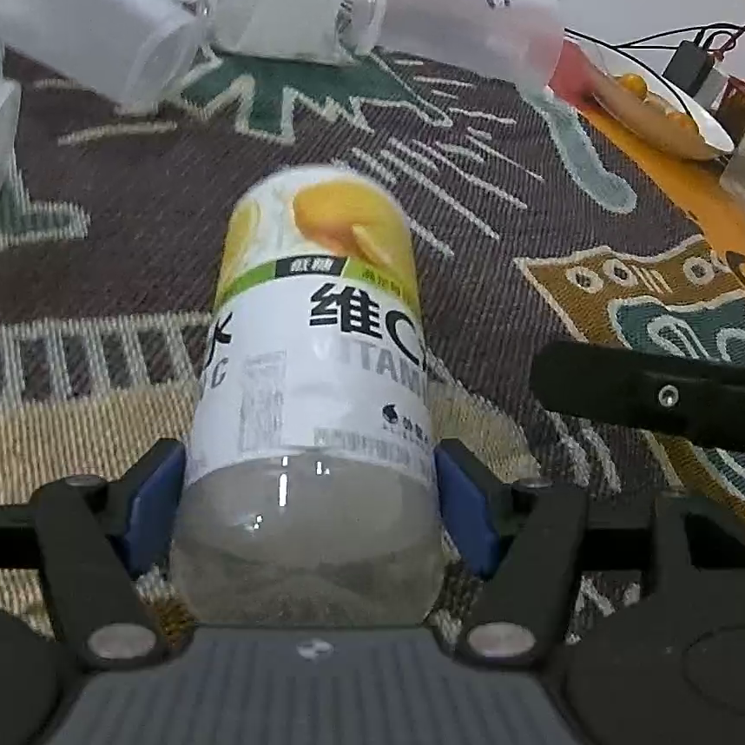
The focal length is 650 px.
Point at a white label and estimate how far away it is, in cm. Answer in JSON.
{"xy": [316, 362], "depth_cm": 13.3}
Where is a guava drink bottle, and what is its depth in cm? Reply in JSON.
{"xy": [306, 507], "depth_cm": 11.1}
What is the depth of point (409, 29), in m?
0.435
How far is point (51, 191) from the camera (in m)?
0.235
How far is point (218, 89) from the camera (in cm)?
32.4
